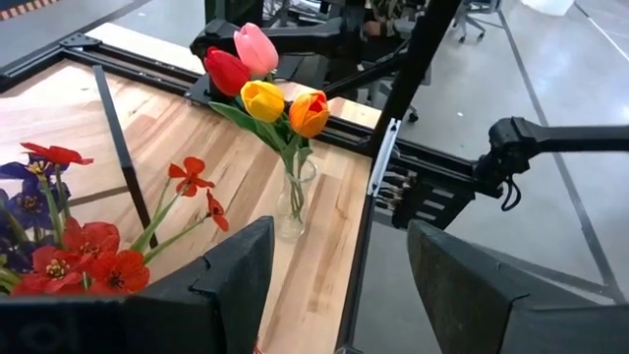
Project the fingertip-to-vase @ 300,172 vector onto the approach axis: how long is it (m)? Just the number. 0.286
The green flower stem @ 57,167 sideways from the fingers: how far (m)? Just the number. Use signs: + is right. -0.176
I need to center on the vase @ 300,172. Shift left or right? left
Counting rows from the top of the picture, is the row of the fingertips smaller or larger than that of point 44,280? smaller
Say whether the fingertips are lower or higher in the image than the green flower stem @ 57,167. lower
